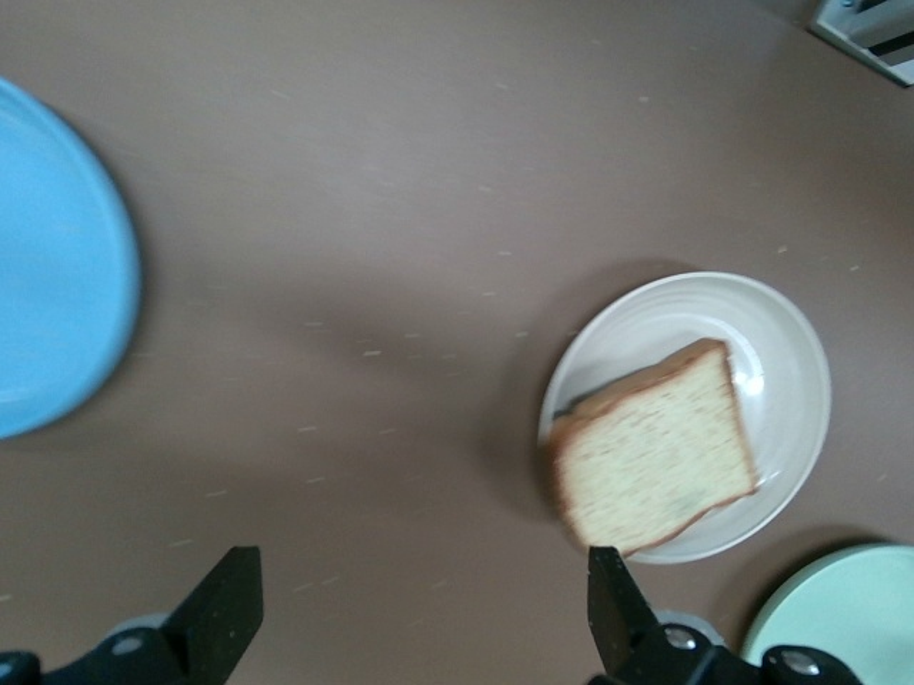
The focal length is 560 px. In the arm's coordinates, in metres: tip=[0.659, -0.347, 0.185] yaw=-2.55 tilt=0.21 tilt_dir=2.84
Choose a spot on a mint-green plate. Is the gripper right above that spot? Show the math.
Mint-green plate: at (846, 605)
Where the gripper would land: (403, 370)
Offset right in the image ≈ 0.341 m
Offset up in the image ≈ -0.212 m
Image right, in the arm's axes = (cos(yaw), sin(yaw)) = (cos(-2.55), sin(-2.55)) = (-0.830, -0.558)
Image up, in the arm's axes = (-sin(yaw), cos(yaw)) = (0.558, -0.830)
Move = offset right * image right + offset up * image up = 0.341 * (-0.830, -0.558) + (-0.212) * (0.558, -0.830) = (-0.401, -0.014) m
New position = tip + move = (0.659, -0.347) + (-0.401, -0.014) = (0.258, -0.361) m
Length of the move = sqrt((-0.401)^2 + (-0.014)^2) = 0.401 m
Lined up (within 0.02 m)? 0.401 >= 0.02, so no
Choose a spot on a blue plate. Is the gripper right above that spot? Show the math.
Blue plate: at (67, 246)
Where the gripper would land: (403, 370)
Offset right in the image ≈ -0.179 m
Offset up in the image ≈ 0.084 m
Image right, in the arm's axes = (cos(yaw), sin(yaw)) = (cos(-2.55), sin(-2.55)) = (-0.830, -0.558)
Image up, in the arm's axes = (-sin(yaw), cos(yaw)) = (0.558, -0.830)
Move = offset right * image right + offset up * image up = -0.179 * (-0.830, -0.558) + 0.084 * (0.558, -0.830) = (0.195, 0.030) m
New position = tip + move = (0.659, -0.347) + (0.195, 0.030) = (0.854, -0.317) m
Length of the move = sqrt(0.195^2 + 0.030^2) = 0.197 m
Lined up (within 0.02 m)? 0.197 >= 0.02, so no
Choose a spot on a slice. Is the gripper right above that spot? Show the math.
Slice: at (651, 453)
Where the gripper would land: (403, 370)
Offset right in the image ≈ 0.154 m
Offset up in the image ≈ -0.053 m
Image right, in the arm's axes = (cos(yaw), sin(yaw)) = (cos(-2.55), sin(-2.55)) = (-0.830, -0.558)
Image up, in the arm's axes = (-sin(yaw), cos(yaw)) = (0.558, -0.830)
Move = offset right * image right + offset up * image up = 0.154 * (-0.830, -0.558) + (-0.053) * (0.558, -0.830) = (-0.157, -0.042) m
New position = tip + move = (0.659, -0.347) + (-0.157, -0.042) = (0.502, -0.389) m
Length of the move = sqrt((-0.157)^2 + (-0.042)^2) = 0.163 m
Lined up (within 0.02 m)? 0.163 >= 0.02, so no
